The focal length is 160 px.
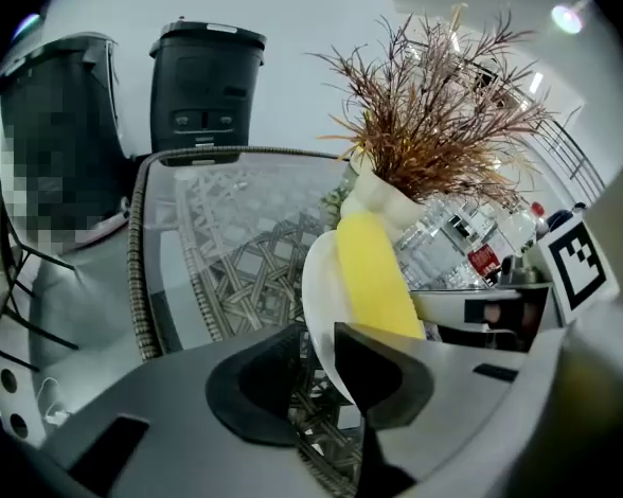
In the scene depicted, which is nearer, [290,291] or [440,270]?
[290,291]

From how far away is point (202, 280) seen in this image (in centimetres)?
12.0

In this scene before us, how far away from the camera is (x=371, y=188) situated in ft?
0.545

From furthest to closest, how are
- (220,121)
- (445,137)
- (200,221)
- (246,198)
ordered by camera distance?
(220,121) → (246,198) → (200,221) → (445,137)

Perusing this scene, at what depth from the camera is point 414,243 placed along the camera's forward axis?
29.9cm

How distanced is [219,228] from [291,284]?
3.80 inches

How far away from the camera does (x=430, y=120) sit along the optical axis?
86mm

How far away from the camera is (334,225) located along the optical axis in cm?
23.0

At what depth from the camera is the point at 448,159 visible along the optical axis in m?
0.098

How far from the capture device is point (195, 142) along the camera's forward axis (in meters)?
0.672

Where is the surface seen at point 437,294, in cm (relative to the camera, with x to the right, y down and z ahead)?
(10.4, 3.8, 11.0)

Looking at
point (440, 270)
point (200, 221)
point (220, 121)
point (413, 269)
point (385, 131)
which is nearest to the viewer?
point (385, 131)

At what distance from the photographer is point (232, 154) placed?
0.250 m

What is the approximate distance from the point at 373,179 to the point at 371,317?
0.463 feet

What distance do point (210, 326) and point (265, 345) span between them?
6.5cm

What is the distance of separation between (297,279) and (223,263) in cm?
7.2

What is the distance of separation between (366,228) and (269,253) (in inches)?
3.86

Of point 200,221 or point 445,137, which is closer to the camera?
point 445,137

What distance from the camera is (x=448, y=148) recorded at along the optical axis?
0.091 meters

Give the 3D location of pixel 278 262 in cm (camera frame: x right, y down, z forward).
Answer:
(-3.4, 1.3, 15.9)

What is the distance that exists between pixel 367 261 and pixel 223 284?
12.2 cm

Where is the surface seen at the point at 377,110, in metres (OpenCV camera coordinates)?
(0.058, -0.124, 0.109)

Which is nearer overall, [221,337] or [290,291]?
[221,337]
